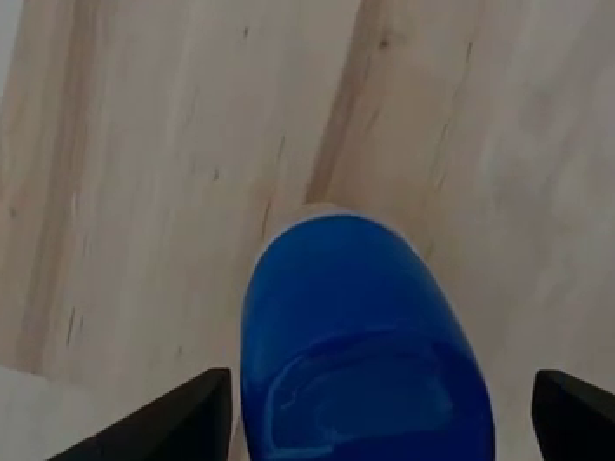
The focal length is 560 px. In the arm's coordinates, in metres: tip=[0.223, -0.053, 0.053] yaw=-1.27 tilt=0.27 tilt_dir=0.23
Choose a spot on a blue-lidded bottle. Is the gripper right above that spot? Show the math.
Blue-lidded bottle: at (362, 411)
Where the gripper would land: (392, 401)
Offset right in the picture ≈ -0.008 m
Offset up in the picture ≈ 0.006 m
Picture right, in the arm's axes = (cos(yaw), sin(yaw)) = (cos(-1.27), sin(-1.27)) = (0.296, -0.955)
Picture up, in the arm's axes = (-sin(yaw), cos(yaw)) = (0.955, 0.296)
Move = offset right × picture right + offset up × picture up = -0.008 × (0.296, -0.955) + 0.006 × (0.955, 0.296) = (0.003, 0.009) m
Goal = tip + move = (0.223, -0.053) + (0.003, 0.009) = (0.226, -0.044) m
Distance to move = √(0.003² + 0.009²) = 0.009 m
Lined up (within 0.02 m)? 0.009 < 0.02, so yes
